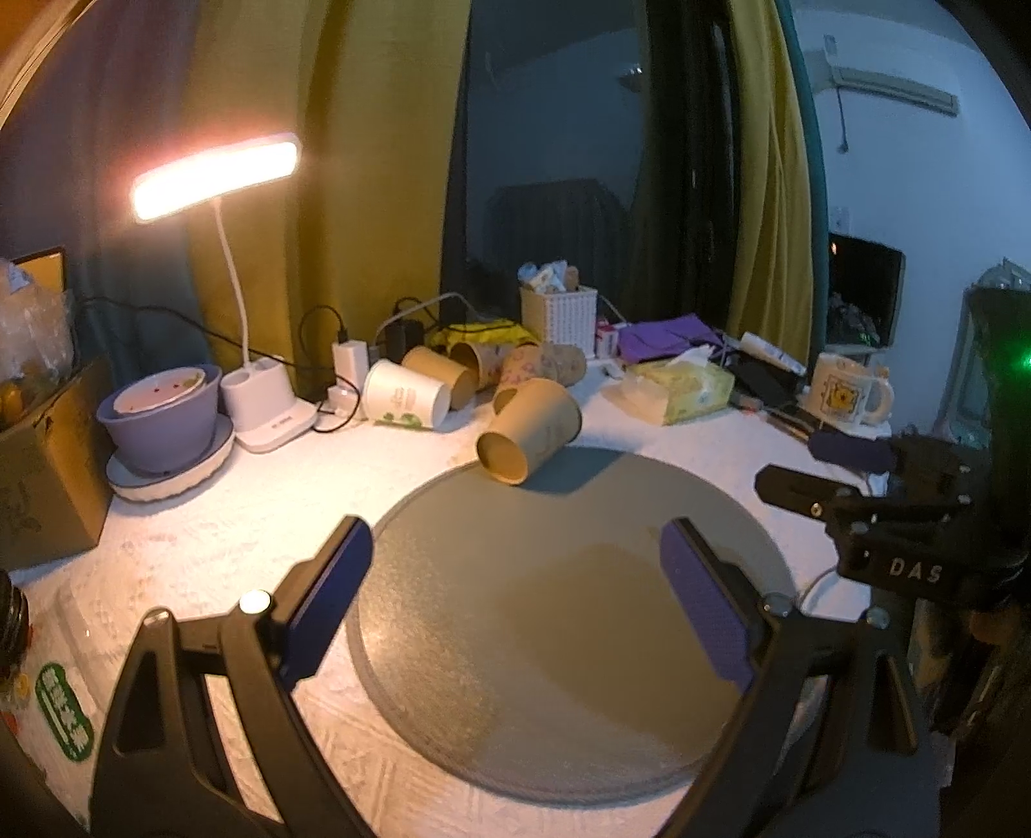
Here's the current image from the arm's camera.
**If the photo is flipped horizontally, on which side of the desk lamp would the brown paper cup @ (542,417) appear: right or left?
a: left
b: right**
a

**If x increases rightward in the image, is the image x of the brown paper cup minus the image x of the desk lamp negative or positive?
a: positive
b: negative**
a

